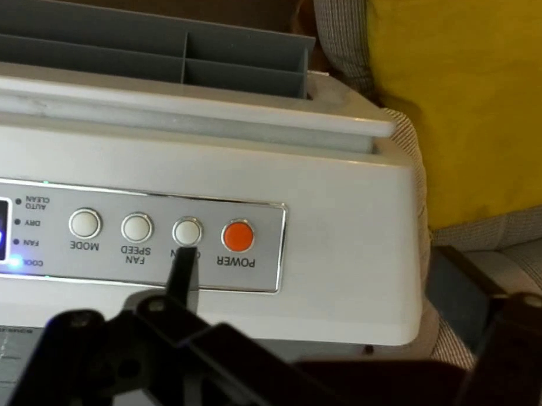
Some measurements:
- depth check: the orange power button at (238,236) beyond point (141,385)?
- Yes
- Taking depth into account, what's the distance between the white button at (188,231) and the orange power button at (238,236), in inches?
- 1.0 in
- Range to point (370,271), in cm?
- 24.5 cm
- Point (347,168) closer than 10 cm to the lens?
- No
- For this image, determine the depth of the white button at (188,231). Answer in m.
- 0.221 m
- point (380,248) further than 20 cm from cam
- Yes
